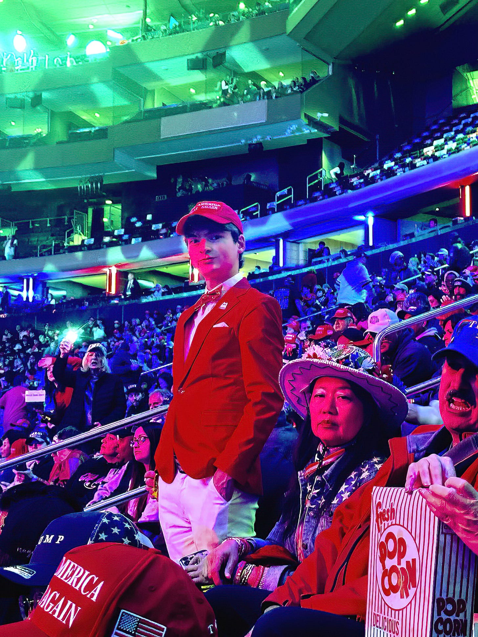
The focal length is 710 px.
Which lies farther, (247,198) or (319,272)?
(247,198)

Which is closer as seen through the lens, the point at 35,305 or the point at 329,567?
the point at 329,567

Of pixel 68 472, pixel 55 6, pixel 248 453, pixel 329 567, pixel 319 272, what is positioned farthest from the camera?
pixel 55 6

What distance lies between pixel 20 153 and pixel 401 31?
12.8 meters

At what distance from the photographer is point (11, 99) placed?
24.8m

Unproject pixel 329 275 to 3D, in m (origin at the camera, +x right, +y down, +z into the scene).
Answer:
(1.64, -0.78, 12.89)

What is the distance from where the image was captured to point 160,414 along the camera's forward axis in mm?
3367

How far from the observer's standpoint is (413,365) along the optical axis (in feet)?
12.1

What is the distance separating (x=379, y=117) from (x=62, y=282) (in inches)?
471

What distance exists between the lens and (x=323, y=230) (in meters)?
18.9

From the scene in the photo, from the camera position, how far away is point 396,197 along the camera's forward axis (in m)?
16.3

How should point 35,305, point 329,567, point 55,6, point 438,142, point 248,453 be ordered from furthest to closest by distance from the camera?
point 55,6, point 35,305, point 438,142, point 248,453, point 329,567

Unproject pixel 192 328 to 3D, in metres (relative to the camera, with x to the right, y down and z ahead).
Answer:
(-0.16, 0.04, 2.48)

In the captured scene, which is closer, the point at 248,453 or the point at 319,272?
the point at 248,453

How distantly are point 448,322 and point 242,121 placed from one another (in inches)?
647

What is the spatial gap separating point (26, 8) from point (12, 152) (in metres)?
4.81

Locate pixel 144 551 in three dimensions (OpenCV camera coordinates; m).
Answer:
(-0.13, 0.32, 0.98)

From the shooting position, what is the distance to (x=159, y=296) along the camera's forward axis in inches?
658

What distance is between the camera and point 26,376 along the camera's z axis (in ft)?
40.7

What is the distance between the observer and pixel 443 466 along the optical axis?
3.97ft

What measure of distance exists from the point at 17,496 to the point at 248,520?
83cm

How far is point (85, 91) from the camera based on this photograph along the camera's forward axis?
2409cm

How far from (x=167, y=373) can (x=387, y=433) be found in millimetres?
5709
